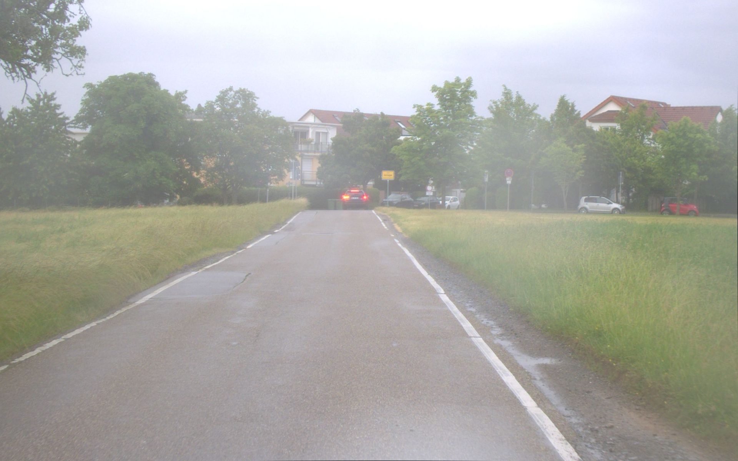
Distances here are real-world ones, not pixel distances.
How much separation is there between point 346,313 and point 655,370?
622 centimetres

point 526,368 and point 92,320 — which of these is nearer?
point 526,368

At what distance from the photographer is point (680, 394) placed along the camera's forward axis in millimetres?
9403

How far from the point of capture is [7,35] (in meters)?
17.9

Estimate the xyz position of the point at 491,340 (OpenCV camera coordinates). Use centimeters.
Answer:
(131, 120, 1387)

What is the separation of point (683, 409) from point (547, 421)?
94cm

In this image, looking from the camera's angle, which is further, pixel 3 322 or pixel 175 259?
pixel 175 259

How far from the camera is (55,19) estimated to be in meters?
18.9

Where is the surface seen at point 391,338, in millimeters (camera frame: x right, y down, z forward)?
(255, 1170, 13761)

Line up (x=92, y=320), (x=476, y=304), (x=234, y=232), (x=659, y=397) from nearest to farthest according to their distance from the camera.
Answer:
1. (x=659, y=397)
2. (x=92, y=320)
3. (x=476, y=304)
4. (x=234, y=232)

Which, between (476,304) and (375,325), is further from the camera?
(476,304)

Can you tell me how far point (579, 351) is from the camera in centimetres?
1297

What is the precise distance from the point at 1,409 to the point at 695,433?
4.70 meters

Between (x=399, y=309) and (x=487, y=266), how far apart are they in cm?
615

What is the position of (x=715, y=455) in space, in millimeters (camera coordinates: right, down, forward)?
(2078, 1362, 7852)

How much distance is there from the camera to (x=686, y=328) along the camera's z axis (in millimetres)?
11569

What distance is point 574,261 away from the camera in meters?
18.0

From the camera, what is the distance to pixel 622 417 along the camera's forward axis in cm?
943

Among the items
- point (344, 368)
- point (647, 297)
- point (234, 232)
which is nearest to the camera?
point (344, 368)

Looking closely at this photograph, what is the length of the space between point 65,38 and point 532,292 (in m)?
7.73

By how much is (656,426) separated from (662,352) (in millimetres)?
1795

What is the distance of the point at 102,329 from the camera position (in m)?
14.5

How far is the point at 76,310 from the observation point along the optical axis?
16.9 meters
